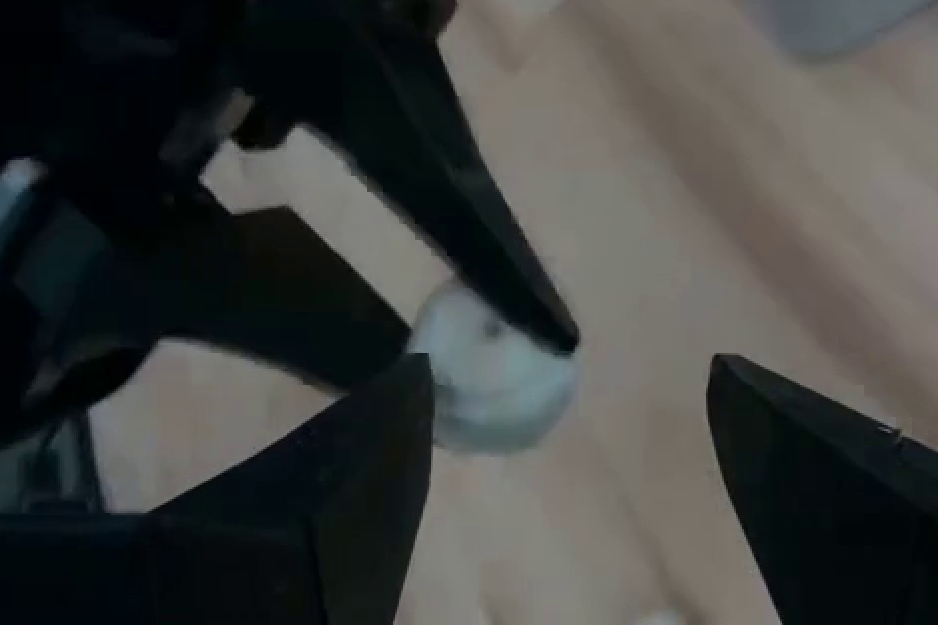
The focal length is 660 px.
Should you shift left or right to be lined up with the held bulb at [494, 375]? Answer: Left.
